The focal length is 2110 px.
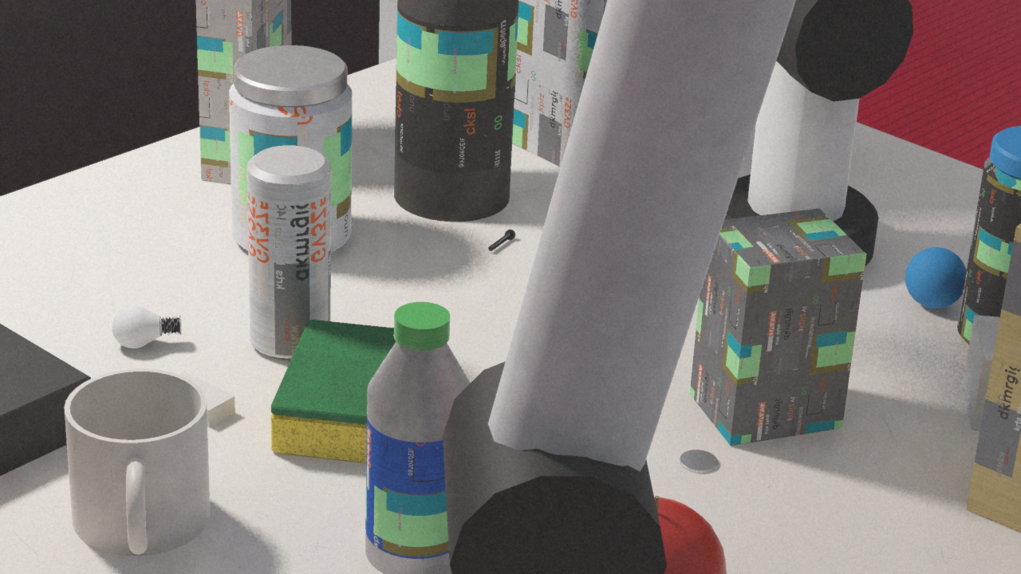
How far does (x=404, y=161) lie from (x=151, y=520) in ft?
1.518

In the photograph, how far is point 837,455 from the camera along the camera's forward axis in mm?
1307

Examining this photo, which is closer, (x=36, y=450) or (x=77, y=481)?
(x=77, y=481)

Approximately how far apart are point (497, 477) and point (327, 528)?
12.54 inches

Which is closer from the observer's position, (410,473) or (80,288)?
(410,473)

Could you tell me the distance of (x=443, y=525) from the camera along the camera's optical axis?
3.813 ft

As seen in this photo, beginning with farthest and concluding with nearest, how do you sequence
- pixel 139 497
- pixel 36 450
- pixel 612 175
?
pixel 36 450, pixel 139 497, pixel 612 175

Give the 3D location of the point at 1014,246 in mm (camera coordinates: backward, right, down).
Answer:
(-1174, 281, -22)

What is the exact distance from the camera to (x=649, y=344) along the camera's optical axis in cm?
89.8

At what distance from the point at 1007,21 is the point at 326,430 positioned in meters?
3.057

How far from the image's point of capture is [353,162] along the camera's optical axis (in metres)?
1.648

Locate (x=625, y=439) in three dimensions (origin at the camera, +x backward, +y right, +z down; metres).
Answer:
(-0.922, 0.050, 0.067)

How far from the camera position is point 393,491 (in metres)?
1.150

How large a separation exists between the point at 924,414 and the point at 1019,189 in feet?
0.515

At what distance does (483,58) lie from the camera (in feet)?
4.946

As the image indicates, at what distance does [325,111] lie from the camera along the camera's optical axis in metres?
1.447

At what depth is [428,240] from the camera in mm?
1537
